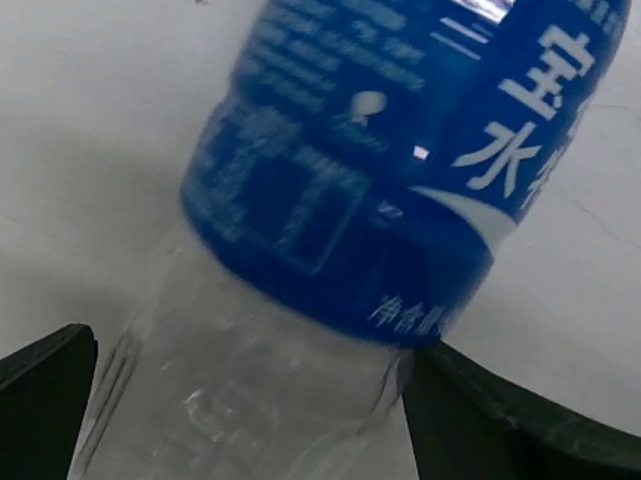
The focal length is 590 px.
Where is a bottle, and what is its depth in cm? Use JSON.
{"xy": [429, 52], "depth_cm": 9.6}
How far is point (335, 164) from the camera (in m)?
0.102
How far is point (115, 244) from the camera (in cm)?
16.6
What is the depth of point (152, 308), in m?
0.166
